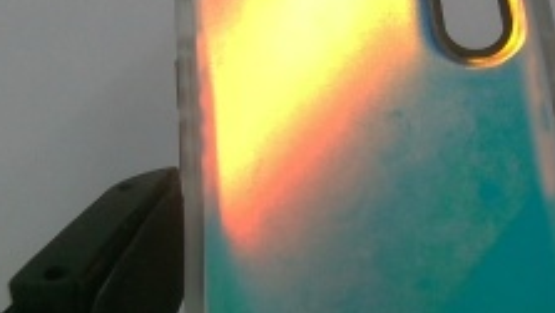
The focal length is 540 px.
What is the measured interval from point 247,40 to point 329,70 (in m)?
0.01

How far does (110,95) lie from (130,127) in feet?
0.05

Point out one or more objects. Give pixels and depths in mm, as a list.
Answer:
- phone case (382, 204): 83 mm

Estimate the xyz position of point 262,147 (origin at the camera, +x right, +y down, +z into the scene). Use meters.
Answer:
(-0.002, -0.001, 0.089)

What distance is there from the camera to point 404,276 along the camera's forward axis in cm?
8.0

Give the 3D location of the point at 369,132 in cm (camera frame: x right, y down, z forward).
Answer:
(1.5, -0.4, 8.7)

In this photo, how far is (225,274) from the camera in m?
0.08

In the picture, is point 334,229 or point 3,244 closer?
point 334,229

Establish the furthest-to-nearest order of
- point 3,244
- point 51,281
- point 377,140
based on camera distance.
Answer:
point 3,244 > point 377,140 > point 51,281

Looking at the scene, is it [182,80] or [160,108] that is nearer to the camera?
[182,80]

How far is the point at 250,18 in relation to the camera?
9.6 cm

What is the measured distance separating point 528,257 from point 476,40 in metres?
0.04

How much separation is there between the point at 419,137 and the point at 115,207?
4.8 centimetres

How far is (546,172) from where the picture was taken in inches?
3.19

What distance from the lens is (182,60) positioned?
3.76 inches

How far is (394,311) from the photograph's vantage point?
7.9 centimetres

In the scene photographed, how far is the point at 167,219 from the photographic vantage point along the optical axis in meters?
0.09

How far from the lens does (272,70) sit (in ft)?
0.30
